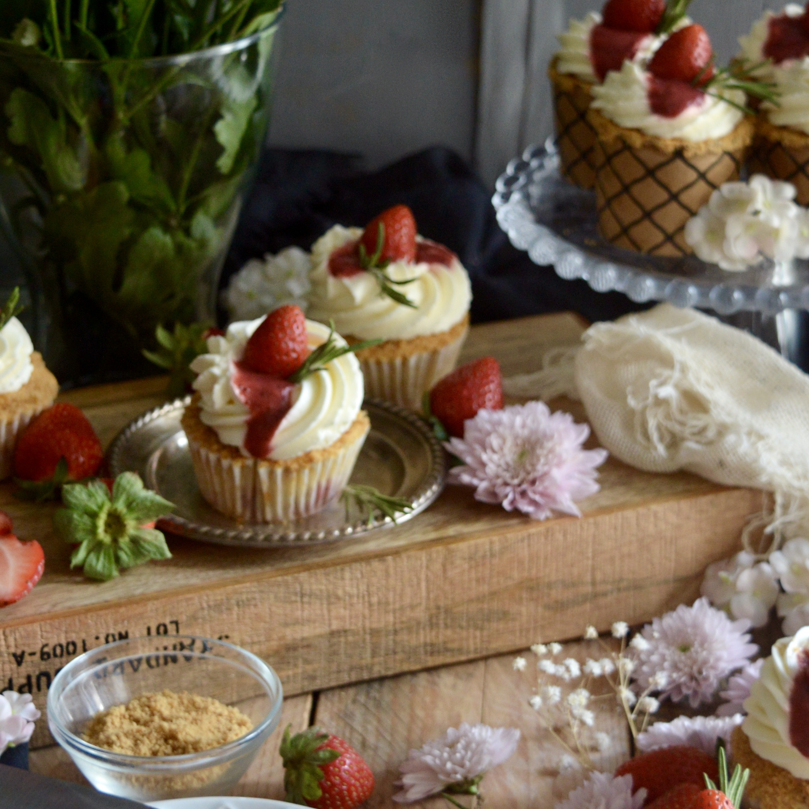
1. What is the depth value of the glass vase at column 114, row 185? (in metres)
Depth: 1.091m.
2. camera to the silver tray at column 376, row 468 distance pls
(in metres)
Close to 1.100m.
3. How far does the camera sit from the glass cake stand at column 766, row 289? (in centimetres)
It's roughly 111.1cm from the lens.
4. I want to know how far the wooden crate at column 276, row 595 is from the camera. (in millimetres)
Depth: 1024mm.
